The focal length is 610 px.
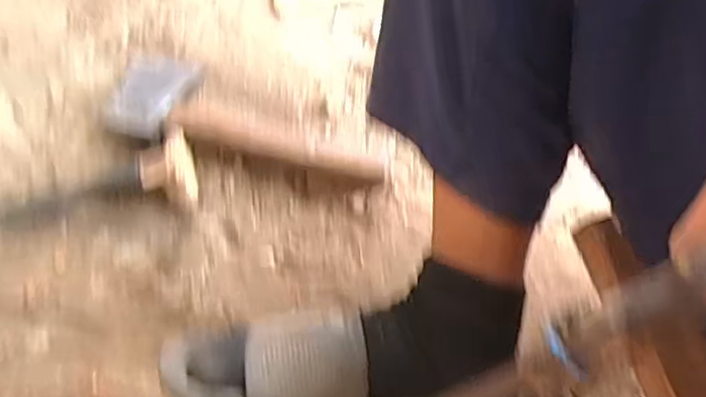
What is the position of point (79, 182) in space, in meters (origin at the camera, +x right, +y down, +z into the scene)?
(-0.250, -0.014, 0.558)

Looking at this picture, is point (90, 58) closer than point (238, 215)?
No

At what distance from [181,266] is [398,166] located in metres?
0.211

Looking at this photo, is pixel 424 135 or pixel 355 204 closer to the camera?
pixel 424 135

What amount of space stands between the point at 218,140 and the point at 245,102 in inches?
2.17

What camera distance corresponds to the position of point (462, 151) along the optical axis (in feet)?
1.216

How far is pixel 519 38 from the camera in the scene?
1.108 feet

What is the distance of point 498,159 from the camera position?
1.209ft

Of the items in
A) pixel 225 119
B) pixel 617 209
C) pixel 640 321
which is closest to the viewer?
pixel 640 321

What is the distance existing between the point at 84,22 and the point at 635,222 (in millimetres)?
551

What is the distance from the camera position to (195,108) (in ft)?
1.875

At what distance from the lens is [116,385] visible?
19.44 inches

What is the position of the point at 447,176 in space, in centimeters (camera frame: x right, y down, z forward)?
(5.9, -1.4, 38.3)

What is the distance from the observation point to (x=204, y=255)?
0.531 meters

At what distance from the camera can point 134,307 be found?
1.699ft

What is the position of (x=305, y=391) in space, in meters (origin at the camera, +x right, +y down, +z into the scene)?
(-0.031, 0.126, 0.399)

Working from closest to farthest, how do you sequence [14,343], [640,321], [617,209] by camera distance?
[640,321] < [617,209] < [14,343]

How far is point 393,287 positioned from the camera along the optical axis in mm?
520

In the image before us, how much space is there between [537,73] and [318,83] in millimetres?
292

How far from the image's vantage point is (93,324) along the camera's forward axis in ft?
1.678

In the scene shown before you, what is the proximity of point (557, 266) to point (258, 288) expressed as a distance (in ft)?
0.841

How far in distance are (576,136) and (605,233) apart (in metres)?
0.069

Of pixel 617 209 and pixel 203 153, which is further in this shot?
pixel 203 153
